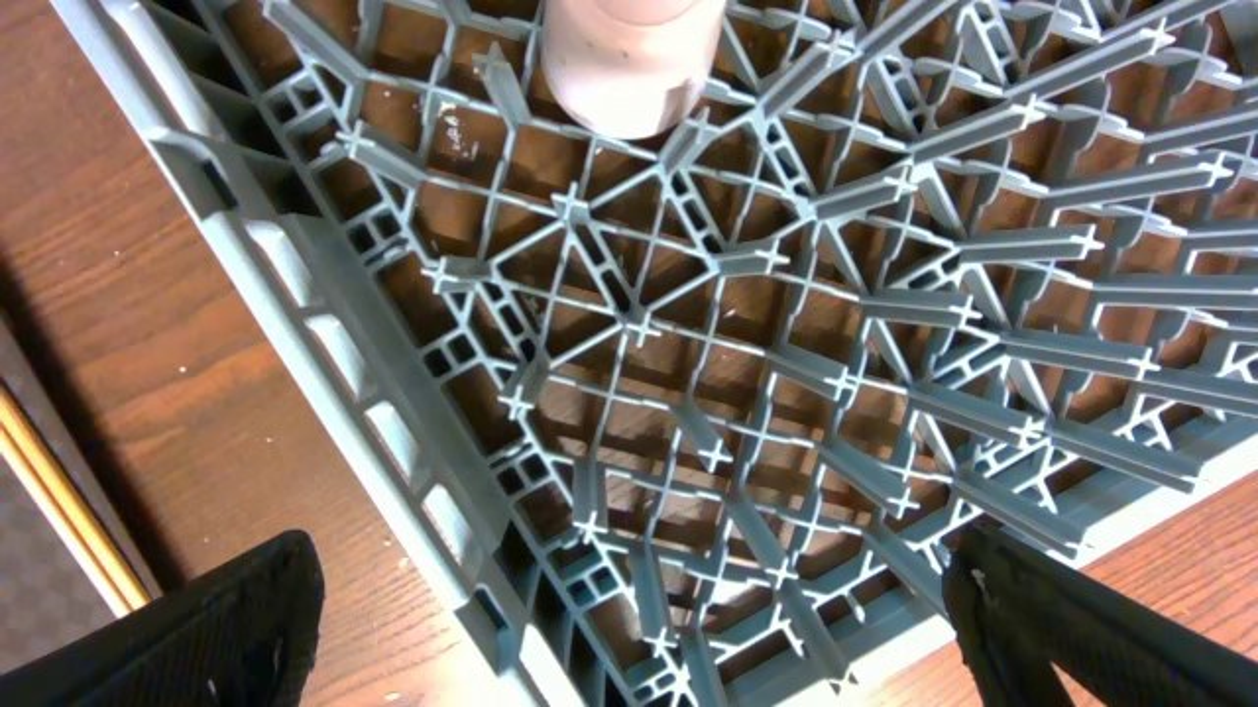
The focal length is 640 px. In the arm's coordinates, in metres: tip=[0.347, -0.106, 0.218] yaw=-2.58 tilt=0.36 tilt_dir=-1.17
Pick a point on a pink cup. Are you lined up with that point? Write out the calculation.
Pink cup: at (628, 57)
Going straight down, the gripper lands at: (598, 390)
Gap right in the picture ≈ 0.008 m
Gap up in the picture ≈ 0.123 m
Picture right, in the arm's axes = (cos(yaw), sin(yaw)) = (cos(-2.58), sin(-2.58)) = (-0.846, -0.533)
Picture up, in the arm's axes = (-sin(yaw), cos(yaw)) = (0.533, -0.846)
Move = gap right × picture right + gap up × picture up = 0.008 × (-0.846, -0.533) + 0.123 × (0.533, -0.846) = (0.059, -0.108) m
New position = tip + move = (0.347, -0.106) + (0.059, -0.108) = (0.406, -0.214) m
Distance to move = √(0.059² + (-0.108)²) = 0.123 m
Lined up (within 0.02 m)? 0.123 ≥ 0.02, so no
